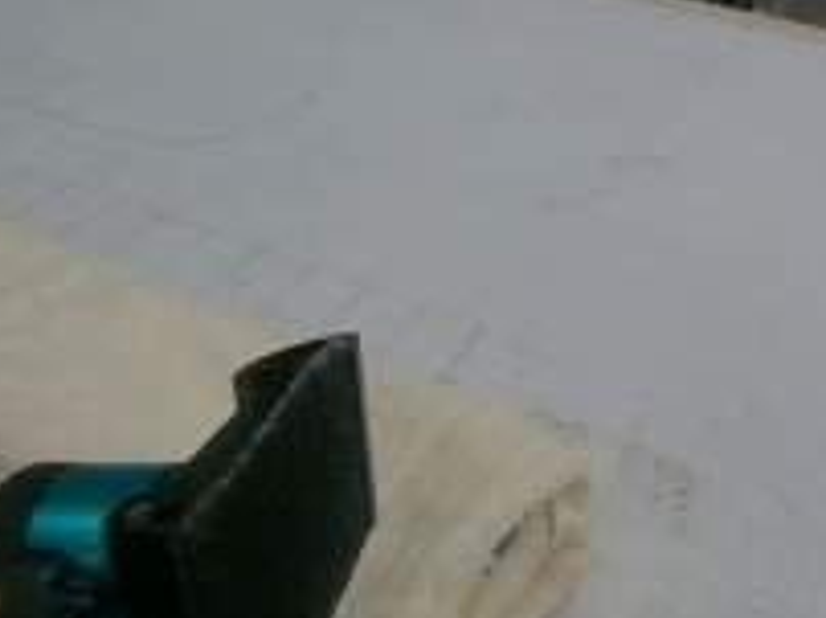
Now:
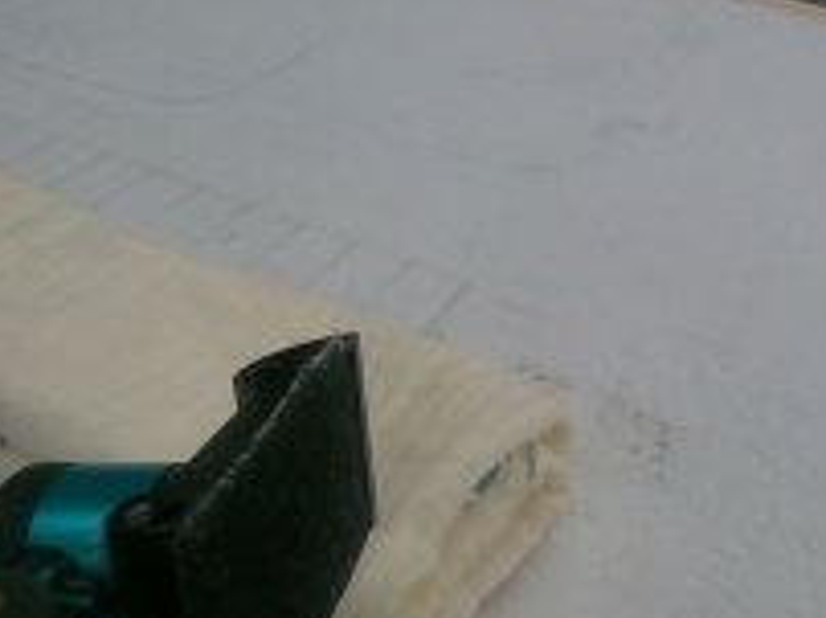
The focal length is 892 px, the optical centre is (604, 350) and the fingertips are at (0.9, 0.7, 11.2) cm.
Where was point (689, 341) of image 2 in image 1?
[707, 383]
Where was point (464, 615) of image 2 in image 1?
out of view
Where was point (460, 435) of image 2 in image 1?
[477, 492]
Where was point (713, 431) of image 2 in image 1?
[735, 478]
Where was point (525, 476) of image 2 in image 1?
[545, 535]
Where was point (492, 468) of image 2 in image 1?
[511, 529]
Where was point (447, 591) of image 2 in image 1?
out of view
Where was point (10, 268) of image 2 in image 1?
[19, 324]
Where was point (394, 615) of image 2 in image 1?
out of view
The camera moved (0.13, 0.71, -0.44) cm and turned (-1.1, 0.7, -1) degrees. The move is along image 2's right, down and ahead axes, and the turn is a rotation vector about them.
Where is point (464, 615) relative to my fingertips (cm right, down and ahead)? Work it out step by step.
Match in image 1: out of view, so can't triangulate
Estimated depth ~ 17.3 cm
Right of the camera = (x - centre x) * depth / focal length = (464 - 604) * 17.3 / 892 = -2.7 cm
Down from the camera = (y - centre y) * depth / focal length = (615 - 350) * 17.3 / 892 = 5.1 cm
From the fingertips = (right, down, depth) - fingertips = (-2.7, 5.1, 17.3) - (0.9, 0.7, 11.2) = (-3.6, 4.4, 6.1) cm
Between the fingers? no
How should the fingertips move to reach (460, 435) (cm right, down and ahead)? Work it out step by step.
Match in image 1: (477, 492)
Lens distortion: small
Corrected for the turn = (477, 492) rotated by (1.1, -0.7, 1) degrees = (464, 472)
Parallax in y = 472 - 435 = 37 px
Pixels from centre = 472 - 350 = 122 px
Depth = (focal length * move down - pixels from centre * move ahead) / parallax = (892 * 0.71 - 122 * (-0.44)) / 37 = (633.32 - (-53.68)) / 37 = 687 / 37 = 18.6 cm
Right of the camera = (x - centre x) * depth / focal length = (460 - 604) * 18.6 / 892 = -3.0 cm
Down from the camera = (y - centre y) * depth / focal length = (435 - 350) * 18.6 / 892 = 1.8 cm
From the fingertips = (right, down, depth) - fingertips = (-3.0, 1.8, 18.6) - (0.9, 0.7, 11.2) = (-3.9, 1.1, 7.4) cm
Between the fingers? no
